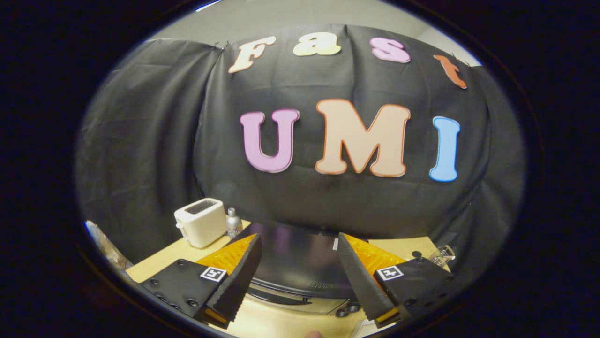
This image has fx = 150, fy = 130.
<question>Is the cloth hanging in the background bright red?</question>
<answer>No, the cloth in the background is not bright red.</answer>
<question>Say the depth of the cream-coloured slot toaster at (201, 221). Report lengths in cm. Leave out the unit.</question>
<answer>43.4</answer>
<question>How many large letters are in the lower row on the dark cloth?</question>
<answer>Three letters</answer>
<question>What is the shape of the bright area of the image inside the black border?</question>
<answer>Roughly oval</answer>
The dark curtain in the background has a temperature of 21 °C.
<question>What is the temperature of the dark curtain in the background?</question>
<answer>The temperature of the dark curtain is 21 °C.</answer>
